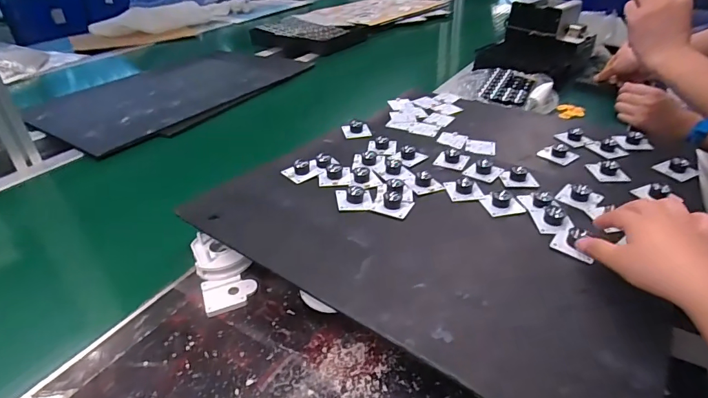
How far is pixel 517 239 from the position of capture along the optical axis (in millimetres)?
456

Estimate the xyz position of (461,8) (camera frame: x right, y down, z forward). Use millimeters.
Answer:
(544, -965, 2131)

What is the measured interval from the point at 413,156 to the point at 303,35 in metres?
0.833

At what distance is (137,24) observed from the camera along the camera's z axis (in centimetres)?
145.2

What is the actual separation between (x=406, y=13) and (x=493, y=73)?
28.21 inches

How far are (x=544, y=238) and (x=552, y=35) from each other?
0.739m

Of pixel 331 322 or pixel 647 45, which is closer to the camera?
pixel 331 322

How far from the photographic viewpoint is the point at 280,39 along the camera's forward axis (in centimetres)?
129.3

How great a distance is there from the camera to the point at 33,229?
28.42 inches

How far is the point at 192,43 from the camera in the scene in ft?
5.019

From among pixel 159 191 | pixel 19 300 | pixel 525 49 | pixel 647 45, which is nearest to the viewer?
pixel 647 45

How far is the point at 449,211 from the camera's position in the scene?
49.9 cm

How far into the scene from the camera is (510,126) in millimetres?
721

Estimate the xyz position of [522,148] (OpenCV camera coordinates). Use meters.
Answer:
(0.261, -0.077, 0.651)

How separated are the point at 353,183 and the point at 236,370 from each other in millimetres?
265

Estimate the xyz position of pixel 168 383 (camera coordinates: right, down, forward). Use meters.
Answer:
(-0.164, 0.163, 0.373)

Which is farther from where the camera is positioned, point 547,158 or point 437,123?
point 437,123

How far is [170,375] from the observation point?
38.0cm

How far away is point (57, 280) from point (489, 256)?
0.755 meters

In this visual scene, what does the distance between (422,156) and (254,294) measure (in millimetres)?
307

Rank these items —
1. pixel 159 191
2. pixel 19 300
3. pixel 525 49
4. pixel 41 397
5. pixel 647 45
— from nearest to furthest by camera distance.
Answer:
pixel 41 397 < pixel 647 45 < pixel 19 300 < pixel 159 191 < pixel 525 49

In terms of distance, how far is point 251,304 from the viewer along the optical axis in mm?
445

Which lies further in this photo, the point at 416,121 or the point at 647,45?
the point at 416,121
